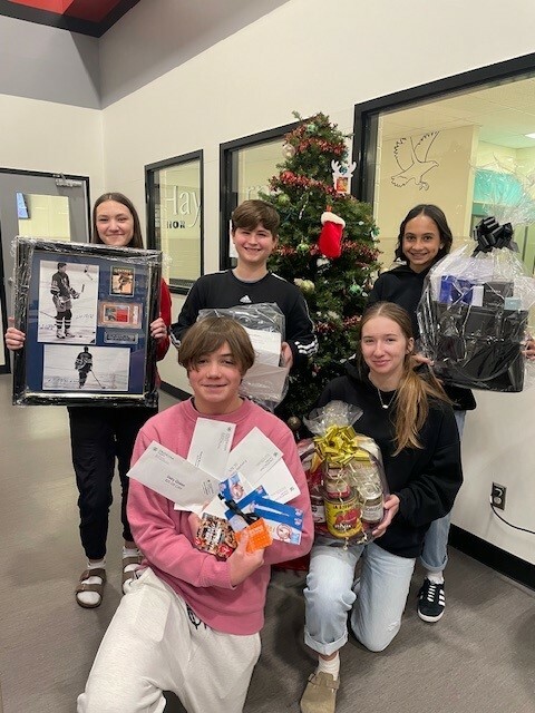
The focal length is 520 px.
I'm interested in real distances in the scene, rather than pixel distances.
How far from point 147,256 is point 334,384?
0.85m

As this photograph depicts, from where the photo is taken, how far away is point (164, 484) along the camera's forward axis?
1396 mm

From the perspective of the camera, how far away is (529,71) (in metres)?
2.15

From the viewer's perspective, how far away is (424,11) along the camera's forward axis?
247 centimetres

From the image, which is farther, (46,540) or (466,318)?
(46,540)

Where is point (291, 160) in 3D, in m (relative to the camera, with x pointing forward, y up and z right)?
(2.48, 0.92, 0.11)

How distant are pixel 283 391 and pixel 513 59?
1.66 meters

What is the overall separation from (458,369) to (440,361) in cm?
7

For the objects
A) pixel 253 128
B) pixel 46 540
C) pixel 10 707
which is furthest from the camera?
pixel 253 128

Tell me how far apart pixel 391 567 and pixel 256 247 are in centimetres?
127

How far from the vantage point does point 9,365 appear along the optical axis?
597cm

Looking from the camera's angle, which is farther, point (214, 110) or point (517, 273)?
point (214, 110)

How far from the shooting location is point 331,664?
1.69 metres

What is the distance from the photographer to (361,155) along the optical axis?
294 cm

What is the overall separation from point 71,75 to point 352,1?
4106mm

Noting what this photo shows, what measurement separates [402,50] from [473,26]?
1.30ft

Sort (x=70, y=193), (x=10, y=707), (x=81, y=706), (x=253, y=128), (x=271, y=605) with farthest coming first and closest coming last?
(x=70, y=193) → (x=253, y=128) → (x=271, y=605) → (x=10, y=707) → (x=81, y=706)

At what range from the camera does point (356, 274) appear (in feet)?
8.00

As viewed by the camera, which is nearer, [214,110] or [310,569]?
[310,569]

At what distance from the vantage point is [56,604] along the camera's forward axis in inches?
84.0

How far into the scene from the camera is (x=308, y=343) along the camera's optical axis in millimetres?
2131

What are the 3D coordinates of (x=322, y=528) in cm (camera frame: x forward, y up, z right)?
(170, -56, 18)

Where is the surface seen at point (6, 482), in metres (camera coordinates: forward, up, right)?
(3.21, -0.77, -1.60)
